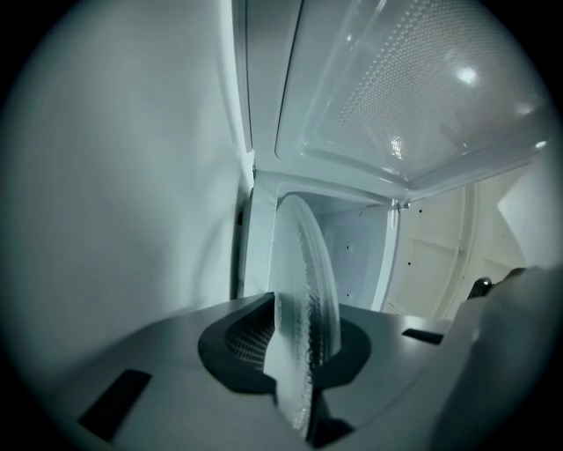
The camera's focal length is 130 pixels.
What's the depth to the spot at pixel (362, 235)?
I'd estimate 23.5 cm.
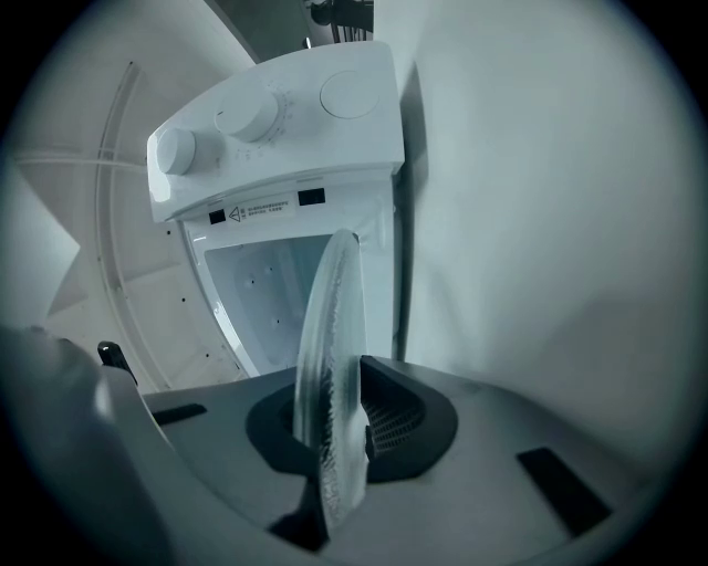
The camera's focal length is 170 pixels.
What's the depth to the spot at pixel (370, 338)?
I'd estimate 17.6 cm.
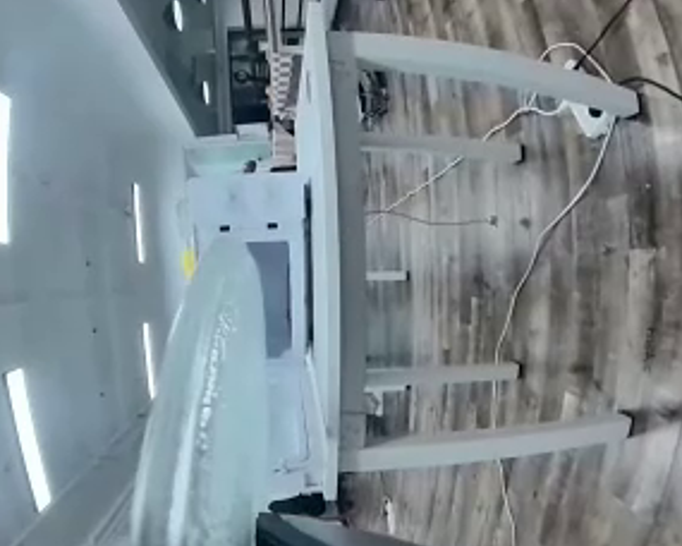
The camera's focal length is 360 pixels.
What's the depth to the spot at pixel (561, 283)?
I'd estimate 106.1 cm.
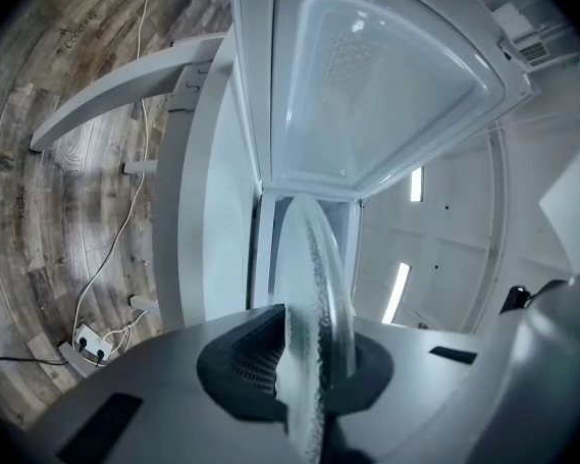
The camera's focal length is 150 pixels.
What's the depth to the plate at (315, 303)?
I'd estimate 7.7 cm.
